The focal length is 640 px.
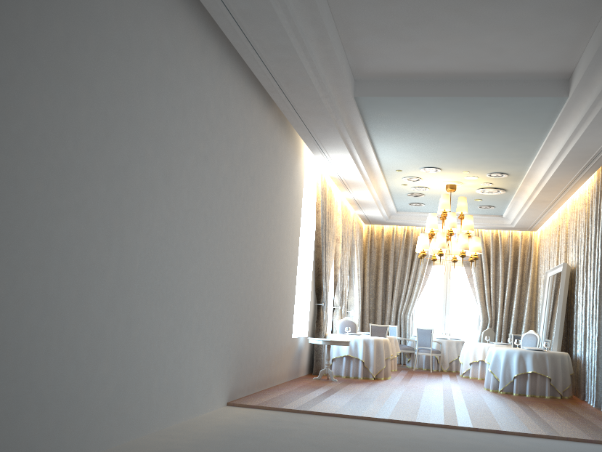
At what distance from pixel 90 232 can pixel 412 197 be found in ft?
39.7

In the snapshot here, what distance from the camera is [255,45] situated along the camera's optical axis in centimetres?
712

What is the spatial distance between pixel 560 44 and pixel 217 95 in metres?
4.08

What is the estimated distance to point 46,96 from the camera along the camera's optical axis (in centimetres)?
428

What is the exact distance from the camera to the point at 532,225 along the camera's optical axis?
1738 centimetres

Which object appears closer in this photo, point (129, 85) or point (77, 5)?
point (77, 5)

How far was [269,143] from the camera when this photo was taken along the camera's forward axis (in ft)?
31.5

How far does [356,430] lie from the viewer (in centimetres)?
695

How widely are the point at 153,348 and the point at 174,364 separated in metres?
0.56

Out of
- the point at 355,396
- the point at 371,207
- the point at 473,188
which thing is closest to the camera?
the point at 355,396

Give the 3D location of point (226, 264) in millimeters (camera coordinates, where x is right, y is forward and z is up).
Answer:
(-915, 7898, -468)

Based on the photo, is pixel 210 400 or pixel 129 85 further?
pixel 210 400

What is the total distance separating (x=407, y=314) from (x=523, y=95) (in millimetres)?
10784

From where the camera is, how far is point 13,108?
3972 mm

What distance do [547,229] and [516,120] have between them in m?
8.13

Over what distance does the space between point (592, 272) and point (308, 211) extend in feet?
18.1

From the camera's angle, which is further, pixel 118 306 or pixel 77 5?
pixel 118 306

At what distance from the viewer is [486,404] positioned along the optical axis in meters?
9.95

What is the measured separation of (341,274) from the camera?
15.8 m

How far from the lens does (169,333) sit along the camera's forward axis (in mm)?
6338

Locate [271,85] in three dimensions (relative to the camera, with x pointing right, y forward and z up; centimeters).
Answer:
(-37, 832, 180)

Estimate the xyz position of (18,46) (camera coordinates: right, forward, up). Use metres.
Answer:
(-1.73, 4.00, 1.09)

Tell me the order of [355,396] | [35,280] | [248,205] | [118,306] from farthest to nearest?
[355,396] > [248,205] > [118,306] > [35,280]
